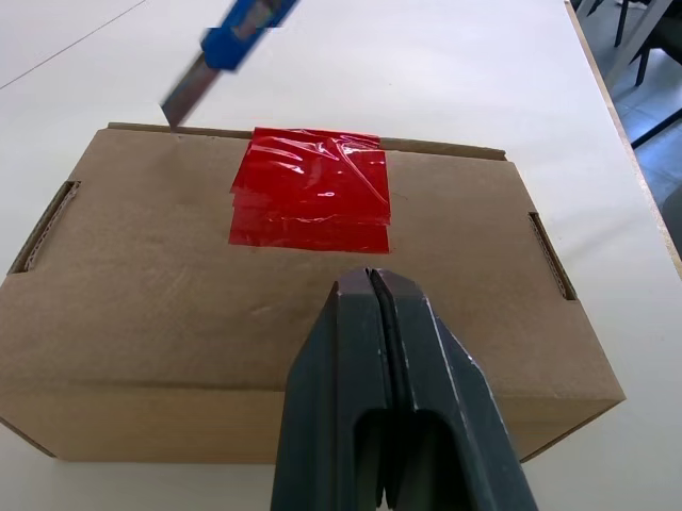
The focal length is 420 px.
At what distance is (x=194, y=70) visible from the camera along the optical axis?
0.15 meters

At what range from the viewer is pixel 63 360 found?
9.3 cm

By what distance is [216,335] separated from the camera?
99mm

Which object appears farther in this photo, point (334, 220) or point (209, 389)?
point (334, 220)

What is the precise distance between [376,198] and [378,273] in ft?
0.17

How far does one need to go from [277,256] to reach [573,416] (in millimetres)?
90

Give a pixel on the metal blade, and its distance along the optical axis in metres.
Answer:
(183,98), 0.154 metres

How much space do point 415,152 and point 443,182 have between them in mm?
19

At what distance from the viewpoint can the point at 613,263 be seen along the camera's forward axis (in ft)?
0.70

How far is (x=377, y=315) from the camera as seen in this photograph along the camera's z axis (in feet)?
0.22

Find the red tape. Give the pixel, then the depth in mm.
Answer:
(312, 190), 137 mm

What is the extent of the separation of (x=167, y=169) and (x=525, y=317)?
4.71 inches

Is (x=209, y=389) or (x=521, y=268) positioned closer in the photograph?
(x=209, y=389)

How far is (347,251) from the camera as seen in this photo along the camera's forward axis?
122 mm

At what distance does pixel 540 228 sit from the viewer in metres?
0.14

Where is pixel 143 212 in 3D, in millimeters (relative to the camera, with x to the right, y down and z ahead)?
(-59, -13, 125)

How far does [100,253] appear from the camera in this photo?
0.11m

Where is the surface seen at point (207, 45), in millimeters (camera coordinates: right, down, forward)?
(-45, -71, 140)

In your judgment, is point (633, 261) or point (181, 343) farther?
point (633, 261)
